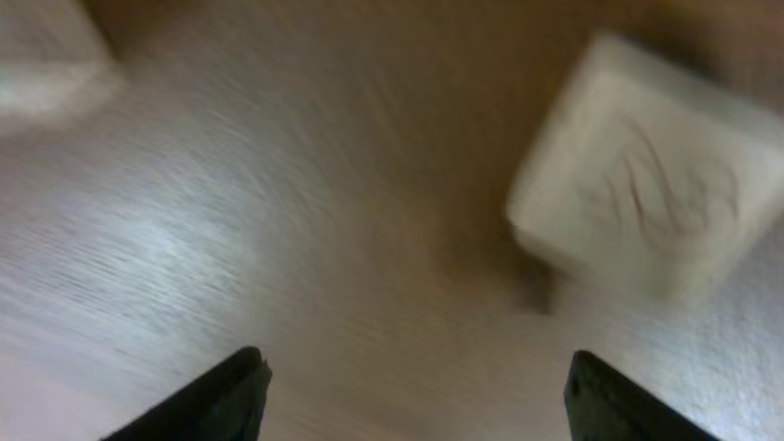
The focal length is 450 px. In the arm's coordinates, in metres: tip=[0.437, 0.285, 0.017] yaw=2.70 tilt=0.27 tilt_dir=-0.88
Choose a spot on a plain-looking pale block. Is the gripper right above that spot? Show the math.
Plain-looking pale block: pixel (668, 169)
Going straight down, the gripper lands at: (435, 315)
Gap right in the picture ≈ 0.047 m
Gap up in the picture ≈ 0.042 m
Picture right, in the arm's axes = (cos(yaw), sin(yaw)) = (cos(2.70), sin(2.70)) = (-0.904, 0.427)
Picture up, in the arm's axes = (-sin(yaw), cos(yaw)) = (-0.427, -0.904)
Move = gap right × picture right + gap up × picture up = 0.047 × (-0.904, 0.427) + 0.042 × (-0.427, -0.904) = (-0.060, -0.018) m
Target = tip + move = (0.437, 0.285) + (-0.060, -0.018) = (0.377, 0.267) m
Distance to move = √((-0.060)² + (-0.018)²) = 0.063 m
Lined up (within 0.02 m)? 0.063 ≥ 0.02, so no
